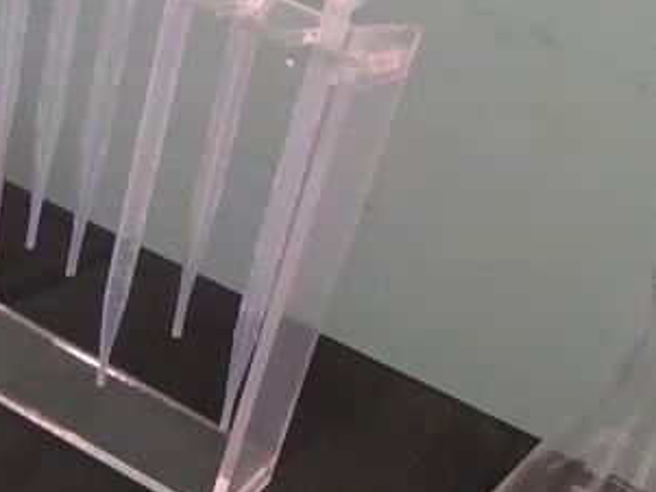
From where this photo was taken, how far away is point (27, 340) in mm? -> approx. 379mm
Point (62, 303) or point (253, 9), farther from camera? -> point (62, 303)
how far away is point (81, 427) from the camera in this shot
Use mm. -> approx. 340mm
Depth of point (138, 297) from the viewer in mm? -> approx. 444mm
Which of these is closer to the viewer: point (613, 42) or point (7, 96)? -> point (7, 96)
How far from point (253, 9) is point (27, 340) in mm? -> approx. 196mm
